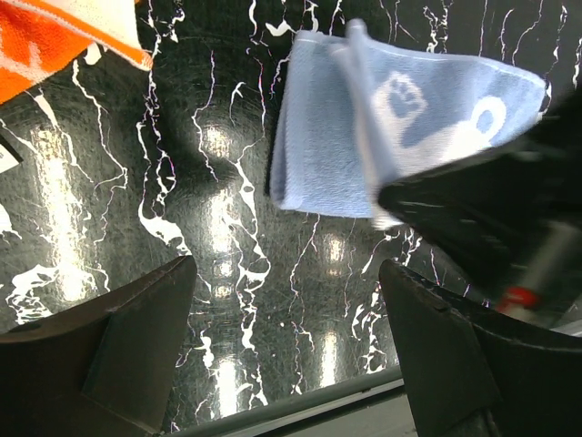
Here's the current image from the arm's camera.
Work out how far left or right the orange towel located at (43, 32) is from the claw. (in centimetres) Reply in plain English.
For the orange towel located at (43, 32): 12 centimeters left.

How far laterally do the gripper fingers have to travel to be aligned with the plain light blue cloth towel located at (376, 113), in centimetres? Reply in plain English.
About 6 centimeters right.

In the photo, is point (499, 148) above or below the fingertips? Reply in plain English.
Point (499, 148) appears above the fingertips in the photo.

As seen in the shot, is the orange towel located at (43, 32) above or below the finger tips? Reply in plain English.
In the shot, the orange towel located at (43, 32) is above the finger tips.

